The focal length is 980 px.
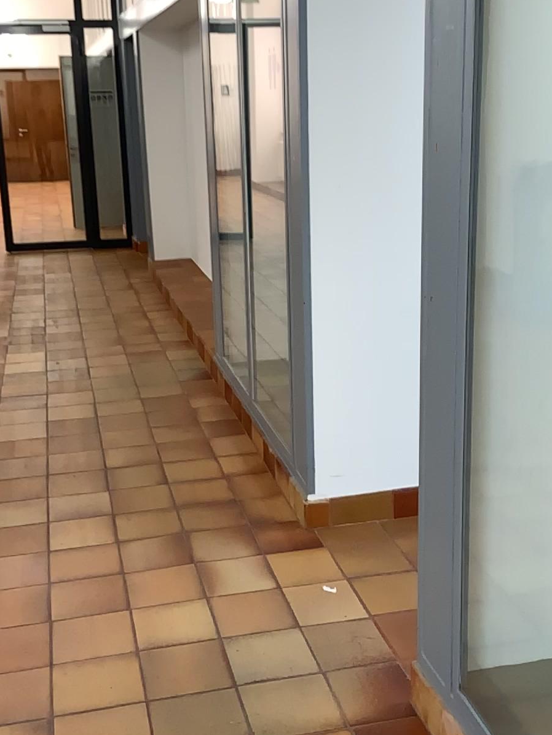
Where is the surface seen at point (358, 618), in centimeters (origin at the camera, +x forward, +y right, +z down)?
(304, 25, 77)

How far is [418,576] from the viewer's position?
7.93 ft

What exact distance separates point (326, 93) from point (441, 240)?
1.33 m

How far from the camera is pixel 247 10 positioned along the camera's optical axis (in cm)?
417

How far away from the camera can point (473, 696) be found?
2.44 m

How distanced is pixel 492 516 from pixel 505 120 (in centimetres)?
97

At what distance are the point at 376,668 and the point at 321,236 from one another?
149 centimetres

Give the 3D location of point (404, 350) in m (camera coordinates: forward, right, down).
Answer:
(3.56, 0.47, -0.06)

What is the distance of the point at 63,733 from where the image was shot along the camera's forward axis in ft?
8.27

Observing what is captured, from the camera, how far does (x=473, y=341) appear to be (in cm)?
233

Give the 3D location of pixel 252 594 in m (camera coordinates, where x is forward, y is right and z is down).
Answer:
(3.18, -0.08, 0.74)

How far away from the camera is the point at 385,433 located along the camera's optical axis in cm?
367

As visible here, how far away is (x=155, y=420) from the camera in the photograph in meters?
4.80

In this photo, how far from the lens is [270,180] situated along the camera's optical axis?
4.20 metres

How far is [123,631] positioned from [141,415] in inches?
77.8

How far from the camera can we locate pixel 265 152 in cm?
428
